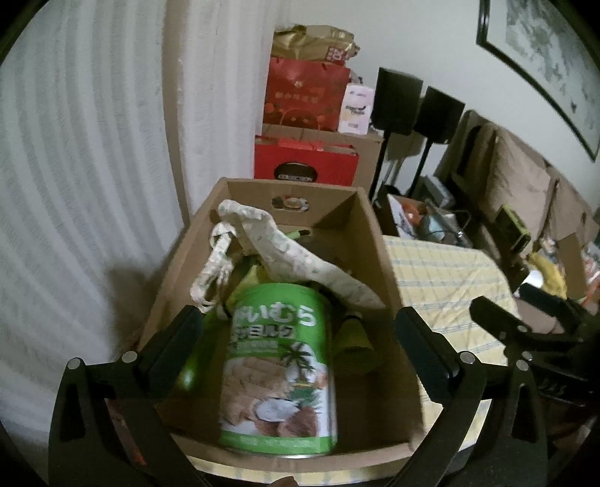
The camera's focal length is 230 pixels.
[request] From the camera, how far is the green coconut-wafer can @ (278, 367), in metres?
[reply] Roughly 0.146 metres from the viewpoint.
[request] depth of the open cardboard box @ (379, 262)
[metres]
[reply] Approximately 0.247 metres.
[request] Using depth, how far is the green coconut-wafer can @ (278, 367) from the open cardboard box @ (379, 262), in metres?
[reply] It comes to 0.160 metres.
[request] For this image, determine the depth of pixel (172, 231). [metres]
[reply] Its depth is about 0.339 metres.
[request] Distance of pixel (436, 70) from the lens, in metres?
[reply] Estimated at 0.683 metres.
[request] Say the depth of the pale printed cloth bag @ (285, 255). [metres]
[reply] Its depth is about 0.220 metres.
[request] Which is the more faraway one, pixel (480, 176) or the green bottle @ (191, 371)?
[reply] Pixel (480, 176) is the more distant one.
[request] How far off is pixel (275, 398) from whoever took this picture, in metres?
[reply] I'd estimate 0.129 metres.
